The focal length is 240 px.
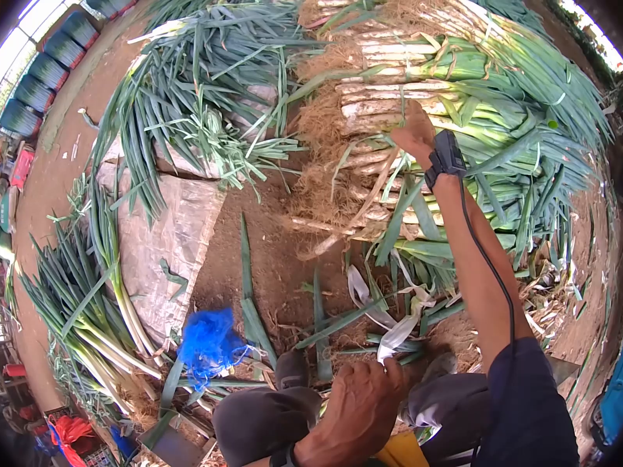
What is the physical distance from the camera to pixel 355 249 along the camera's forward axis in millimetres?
678

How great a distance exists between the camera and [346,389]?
20.7 cm

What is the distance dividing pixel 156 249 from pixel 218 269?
259mm

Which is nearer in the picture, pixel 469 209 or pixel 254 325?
pixel 469 209

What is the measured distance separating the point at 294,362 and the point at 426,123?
2.152 ft

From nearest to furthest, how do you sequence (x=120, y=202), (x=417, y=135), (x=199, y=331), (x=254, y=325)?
(x=417, y=135) → (x=199, y=331) → (x=254, y=325) → (x=120, y=202)

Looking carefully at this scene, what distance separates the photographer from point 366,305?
0.639 meters

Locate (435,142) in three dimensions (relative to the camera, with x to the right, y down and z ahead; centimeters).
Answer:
(18.1, -13.3, 29.9)

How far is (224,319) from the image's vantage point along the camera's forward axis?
23.37 inches

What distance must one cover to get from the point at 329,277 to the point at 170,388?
670 millimetres

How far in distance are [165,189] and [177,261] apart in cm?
26.4

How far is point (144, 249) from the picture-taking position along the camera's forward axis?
70.3 centimetres

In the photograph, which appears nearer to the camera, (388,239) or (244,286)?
(388,239)

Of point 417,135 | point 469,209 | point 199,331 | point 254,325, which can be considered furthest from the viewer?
point 254,325

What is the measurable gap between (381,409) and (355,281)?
48.3 cm

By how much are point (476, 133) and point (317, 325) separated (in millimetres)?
639

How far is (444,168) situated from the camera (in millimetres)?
283

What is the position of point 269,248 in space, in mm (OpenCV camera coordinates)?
(-122, 42, 684)

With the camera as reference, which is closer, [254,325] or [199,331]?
[199,331]

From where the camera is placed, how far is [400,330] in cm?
61.7

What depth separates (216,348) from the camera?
610 millimetres

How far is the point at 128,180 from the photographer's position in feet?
2.526

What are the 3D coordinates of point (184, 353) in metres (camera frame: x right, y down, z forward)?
(-0.400, 0.378, 0.611)
